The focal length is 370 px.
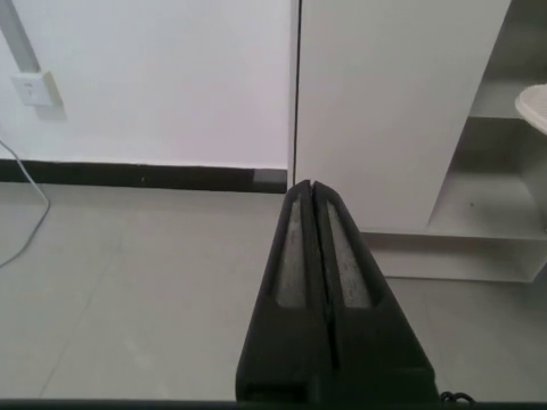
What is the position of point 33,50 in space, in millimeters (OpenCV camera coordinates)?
(-528, -339, 824)

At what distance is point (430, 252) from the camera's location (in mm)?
838

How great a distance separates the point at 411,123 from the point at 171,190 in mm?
667

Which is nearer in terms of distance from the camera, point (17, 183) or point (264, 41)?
point (264, 41)

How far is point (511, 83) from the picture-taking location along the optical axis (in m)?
0.70

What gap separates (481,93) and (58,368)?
0.91 m

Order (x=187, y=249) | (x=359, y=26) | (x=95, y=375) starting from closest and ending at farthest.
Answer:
1. (x=359, y=26)
2. (x=95, y=375)
3. (x=187, y=249)

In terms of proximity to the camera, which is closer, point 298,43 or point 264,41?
point 298,43

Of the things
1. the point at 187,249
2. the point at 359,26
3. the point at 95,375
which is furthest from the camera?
the point at 187,249

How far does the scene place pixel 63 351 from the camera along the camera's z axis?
2.255ft

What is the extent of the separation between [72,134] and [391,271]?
0.85 m

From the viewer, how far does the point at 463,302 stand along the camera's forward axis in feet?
2.55

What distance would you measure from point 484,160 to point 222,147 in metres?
0.63

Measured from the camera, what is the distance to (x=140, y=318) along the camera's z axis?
74.0cm

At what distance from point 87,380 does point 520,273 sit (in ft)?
2.95

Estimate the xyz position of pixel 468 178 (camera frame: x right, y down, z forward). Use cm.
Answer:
(43.3, -5.9, 81.9)

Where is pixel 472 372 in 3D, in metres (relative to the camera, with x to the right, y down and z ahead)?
(0.364, 0.309, 0.668)

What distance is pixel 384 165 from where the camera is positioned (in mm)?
623

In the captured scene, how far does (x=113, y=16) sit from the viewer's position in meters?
0.77

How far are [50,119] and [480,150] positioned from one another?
104.8cm

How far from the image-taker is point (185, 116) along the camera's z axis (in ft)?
2.96

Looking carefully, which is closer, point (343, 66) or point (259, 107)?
point (343, 66)

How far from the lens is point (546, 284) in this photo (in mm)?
812
